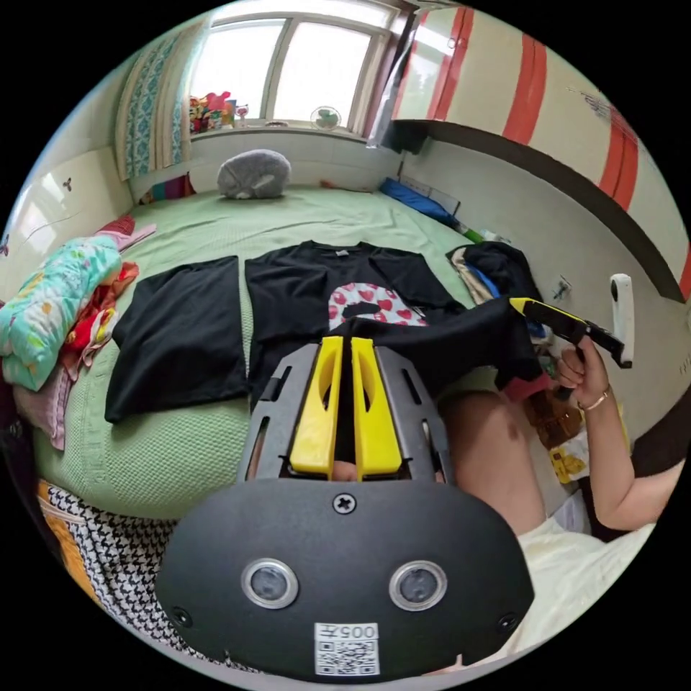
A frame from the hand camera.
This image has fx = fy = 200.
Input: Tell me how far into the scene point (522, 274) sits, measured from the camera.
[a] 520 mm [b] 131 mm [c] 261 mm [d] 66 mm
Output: a
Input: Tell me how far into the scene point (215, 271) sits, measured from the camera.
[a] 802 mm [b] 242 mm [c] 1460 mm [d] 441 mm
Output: d
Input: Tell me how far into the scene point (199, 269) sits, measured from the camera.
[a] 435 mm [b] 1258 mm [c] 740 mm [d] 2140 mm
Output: a
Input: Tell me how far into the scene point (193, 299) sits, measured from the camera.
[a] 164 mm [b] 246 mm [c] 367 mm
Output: c
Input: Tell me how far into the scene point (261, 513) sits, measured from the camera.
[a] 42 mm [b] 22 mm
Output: a
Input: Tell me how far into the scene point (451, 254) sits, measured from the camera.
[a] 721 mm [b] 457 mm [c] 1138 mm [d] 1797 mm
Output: a
